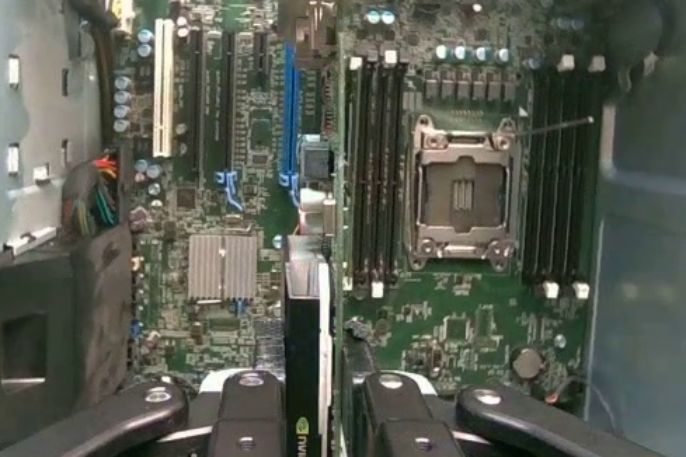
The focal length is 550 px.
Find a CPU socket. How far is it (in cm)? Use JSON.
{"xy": [462, 188], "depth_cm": 36.5}
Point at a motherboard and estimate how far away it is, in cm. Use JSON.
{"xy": [446, 125], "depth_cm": 36.3}
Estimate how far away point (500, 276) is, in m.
0.371
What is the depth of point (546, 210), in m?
0.367
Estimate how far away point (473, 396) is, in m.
0.100
